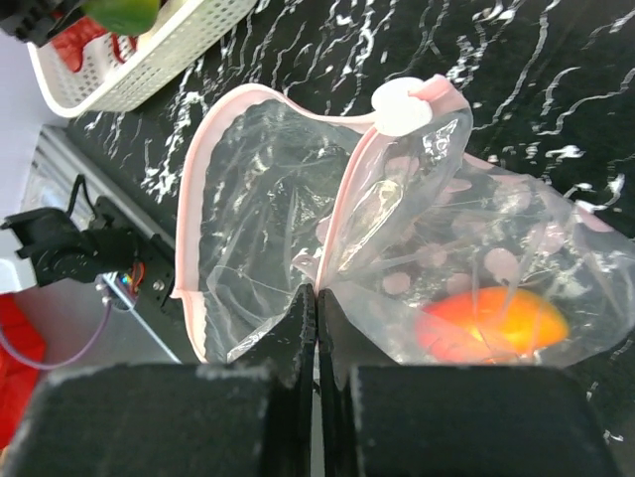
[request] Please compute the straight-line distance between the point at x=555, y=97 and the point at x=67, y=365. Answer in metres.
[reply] 0.809 metres
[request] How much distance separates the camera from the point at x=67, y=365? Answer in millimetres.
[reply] 681 millimetres
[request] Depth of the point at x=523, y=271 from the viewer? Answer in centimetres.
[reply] 33.2 centimetres
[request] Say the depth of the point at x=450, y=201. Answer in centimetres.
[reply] 35.9 centimetres
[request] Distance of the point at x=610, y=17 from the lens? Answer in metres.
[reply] 0.287 metres
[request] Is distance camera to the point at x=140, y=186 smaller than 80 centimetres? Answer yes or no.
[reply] yes
